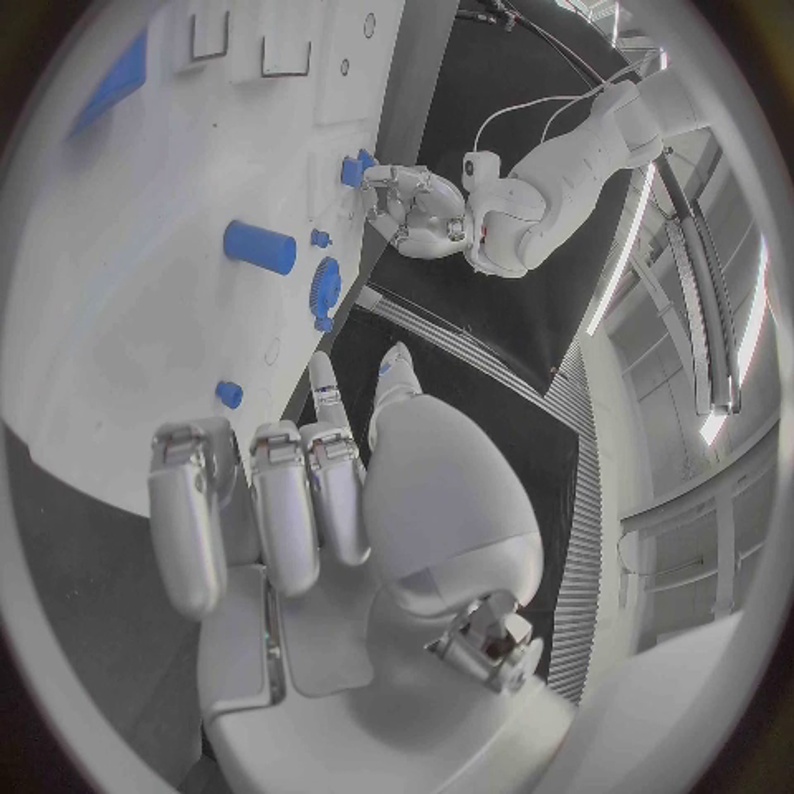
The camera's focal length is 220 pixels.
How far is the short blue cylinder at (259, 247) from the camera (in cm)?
8.8
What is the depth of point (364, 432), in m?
0.799
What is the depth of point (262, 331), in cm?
16.3
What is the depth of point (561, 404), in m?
1.215
